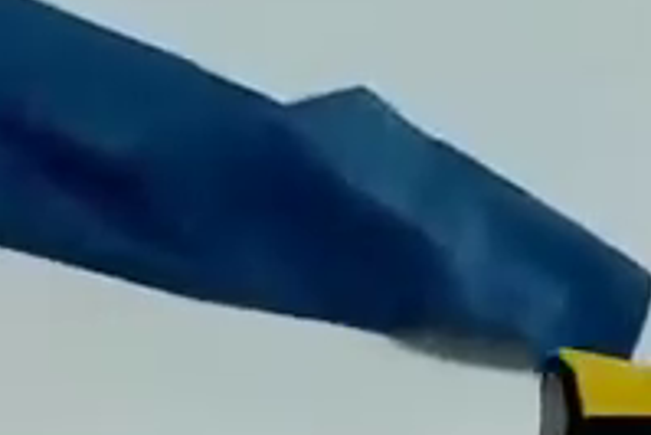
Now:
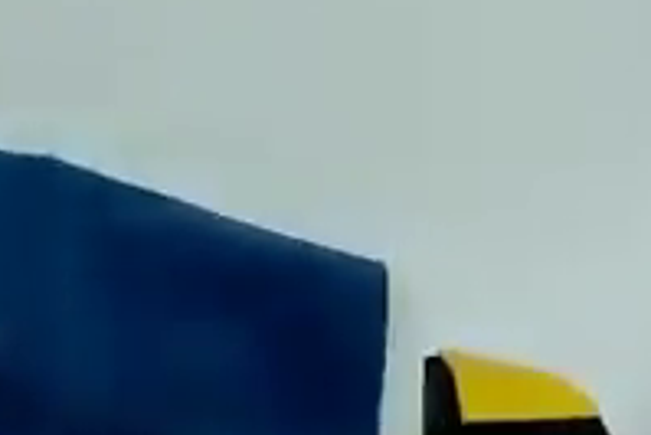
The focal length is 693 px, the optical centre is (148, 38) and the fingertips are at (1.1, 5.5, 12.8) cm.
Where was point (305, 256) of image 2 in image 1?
[607, 256]
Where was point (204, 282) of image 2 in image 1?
[547, 251]
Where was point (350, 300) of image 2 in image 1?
[628, 286]
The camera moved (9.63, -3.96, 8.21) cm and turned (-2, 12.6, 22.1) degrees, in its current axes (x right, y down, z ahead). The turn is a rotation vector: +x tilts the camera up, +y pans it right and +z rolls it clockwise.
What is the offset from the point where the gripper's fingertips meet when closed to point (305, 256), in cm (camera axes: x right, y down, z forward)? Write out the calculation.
In image 1: (607, 256)
Lens distortion: large, but it mostly cancels out here
Without the rotation = (607, 256) rotated by (2, -12.6, -22.1) degrees = (450, 68)
Parallax in y = 68 - 256 = -188 px
Pixels from centre = 68 - 38 = 30 px
Depth = (focal length * move down - pixels from centre * move ahead) / parallax = (693 * (-3.96) - 30 * 8.21) / (-188) = (-2744.28 - 246.3) / (-188) = -2990.58 / (-188) = 15.9 cm
Right of the camera ≈ 3.8 cm
Down from the camera ≈ 5.3 cm
From the fingertips = (right, down, depth) - fingertips = (3.8, 5.3, 15.9) - (1.1, 5.5, 12.8) = (2.7, -0.2, 3.1) cm
Between the fingers? no
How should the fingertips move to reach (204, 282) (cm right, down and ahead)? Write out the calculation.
In image 1: (547, 251)
Lens distortion: too large to triangulate
Depth ≈ 15.7 cm
Right of the camera ≈ 1.3 cm
Down from the camera ≈ 5.8 cm
From the fingertips = (right, down, depth) - fingertips = (1.3, 5.8, 15.7) - (1.1, 5.5, 12.8) = (0.2, 0.3, 2.9) cm
Between the fingers? no
